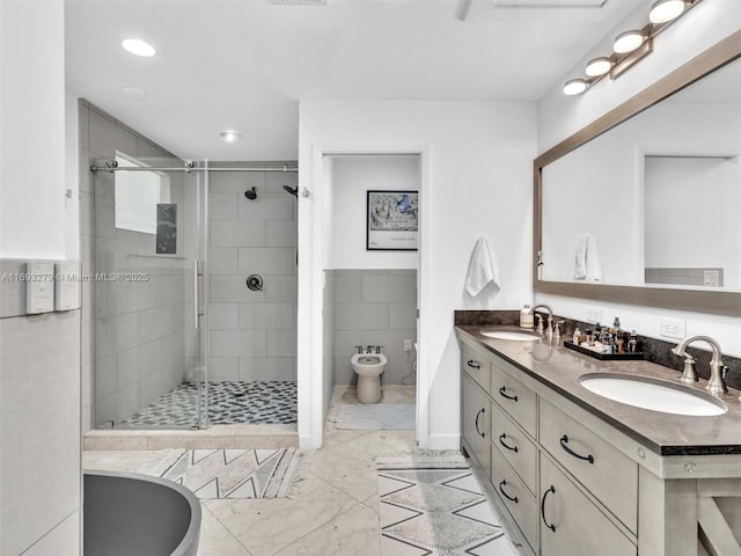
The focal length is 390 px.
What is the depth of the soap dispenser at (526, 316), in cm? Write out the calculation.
Edges: (527, 304), (526, 328)
Real span ≈ 16.1 cm
Span in the image = √((527 − 526)² + (328 − 304)²) = 24 px
Distance = focal length × real span ÷ span in the image = 390 × 16.1 ÷ 24 = 261.6 cm
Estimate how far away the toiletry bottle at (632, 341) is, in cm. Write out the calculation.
Edges: (632, 330), (632, 353)
Real span ≈ 10.2 cm
Span in the image = 353 − 330 = 23 px
Distance = focal length × real span ÷ span in the image = 390 × 10.2 ÷ 23 = 173.0 cm
